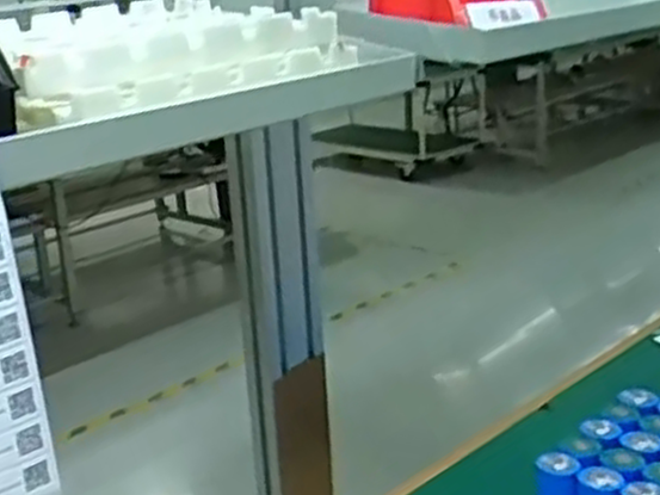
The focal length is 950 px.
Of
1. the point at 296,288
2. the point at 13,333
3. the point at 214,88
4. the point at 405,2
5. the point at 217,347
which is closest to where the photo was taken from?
the point at 13,333

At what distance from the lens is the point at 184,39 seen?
59.8cm

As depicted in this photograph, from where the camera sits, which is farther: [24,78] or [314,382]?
[314,382]

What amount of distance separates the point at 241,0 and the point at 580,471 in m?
0.54

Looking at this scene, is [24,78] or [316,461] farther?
[316,461]

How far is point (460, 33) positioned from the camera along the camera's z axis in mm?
822

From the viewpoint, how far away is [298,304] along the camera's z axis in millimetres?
1009

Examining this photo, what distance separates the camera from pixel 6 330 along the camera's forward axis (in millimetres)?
492

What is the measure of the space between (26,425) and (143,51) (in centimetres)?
23.7

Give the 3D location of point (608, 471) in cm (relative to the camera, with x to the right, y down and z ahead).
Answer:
(25.7, 20.8, 91.0)

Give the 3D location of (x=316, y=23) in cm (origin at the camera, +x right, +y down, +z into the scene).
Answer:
(-1.0, -15.8, 67.1)

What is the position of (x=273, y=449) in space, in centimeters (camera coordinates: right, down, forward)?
(-6.1, 21.9, 103.2)

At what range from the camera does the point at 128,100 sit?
0.55m

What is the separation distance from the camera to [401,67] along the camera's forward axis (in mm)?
776

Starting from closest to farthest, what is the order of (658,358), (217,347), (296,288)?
1. (296,288)
2. (658,358)
3. (217,347)

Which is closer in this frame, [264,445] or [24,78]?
[24,78]

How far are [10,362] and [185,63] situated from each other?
21.8 cm

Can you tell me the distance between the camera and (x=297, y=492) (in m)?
1.05

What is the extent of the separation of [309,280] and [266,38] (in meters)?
0.42

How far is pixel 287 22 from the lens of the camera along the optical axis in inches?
25.72

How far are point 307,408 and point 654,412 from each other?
35.9 cm

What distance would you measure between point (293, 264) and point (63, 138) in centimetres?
26.6

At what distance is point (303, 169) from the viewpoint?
97.6 centimetres
